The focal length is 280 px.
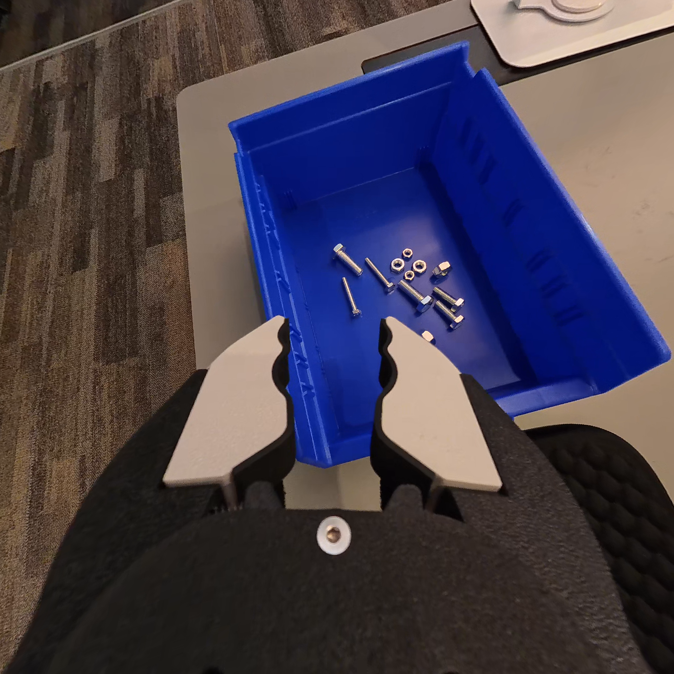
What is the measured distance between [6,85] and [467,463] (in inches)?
129.42

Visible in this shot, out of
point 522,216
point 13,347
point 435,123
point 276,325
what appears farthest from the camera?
point 13,347

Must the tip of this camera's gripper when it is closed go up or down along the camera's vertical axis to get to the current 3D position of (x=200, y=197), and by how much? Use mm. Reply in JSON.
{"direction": "up", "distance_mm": 172}

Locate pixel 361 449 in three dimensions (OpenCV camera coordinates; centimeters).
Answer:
(1.8, 8.1, 20.5)

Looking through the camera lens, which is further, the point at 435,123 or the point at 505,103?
the point at 435,123

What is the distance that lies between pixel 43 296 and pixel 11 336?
0.214 metres

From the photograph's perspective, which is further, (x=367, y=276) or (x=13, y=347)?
(x=13, y=347)

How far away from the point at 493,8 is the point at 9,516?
1902mm

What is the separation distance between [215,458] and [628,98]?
52.3 centimetres

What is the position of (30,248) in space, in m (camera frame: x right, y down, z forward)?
(-1.518, -0.437, 1.400)

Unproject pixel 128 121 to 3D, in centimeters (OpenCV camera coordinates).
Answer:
(-115.0, -118.4, 155.8)

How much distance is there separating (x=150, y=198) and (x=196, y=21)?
1.298 m

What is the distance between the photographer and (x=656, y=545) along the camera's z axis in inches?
7.63

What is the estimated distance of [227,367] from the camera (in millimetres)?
93

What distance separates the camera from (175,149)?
144.3cm

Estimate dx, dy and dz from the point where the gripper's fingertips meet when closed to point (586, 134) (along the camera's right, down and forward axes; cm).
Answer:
(27.6, -21.5, 16.7)

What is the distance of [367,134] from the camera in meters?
0.277

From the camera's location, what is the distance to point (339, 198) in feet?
1.079

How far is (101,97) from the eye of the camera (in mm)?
1660

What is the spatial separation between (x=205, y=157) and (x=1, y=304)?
1.686 m

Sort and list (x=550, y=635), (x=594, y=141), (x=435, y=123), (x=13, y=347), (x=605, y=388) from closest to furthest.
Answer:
(x=550, y=635)
(x=605, y=388)
(x=435, y=123)
(x=594, y=141)
(x=13, y=347)

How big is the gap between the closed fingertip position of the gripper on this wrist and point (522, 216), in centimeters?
18.5

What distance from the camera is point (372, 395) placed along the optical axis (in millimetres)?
264

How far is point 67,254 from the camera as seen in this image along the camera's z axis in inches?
53.18

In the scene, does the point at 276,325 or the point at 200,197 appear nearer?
the point at 276,325

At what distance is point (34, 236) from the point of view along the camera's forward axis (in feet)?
4.657

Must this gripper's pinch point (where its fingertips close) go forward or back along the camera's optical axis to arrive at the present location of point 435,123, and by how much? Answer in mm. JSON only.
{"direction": "forward", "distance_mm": 141}
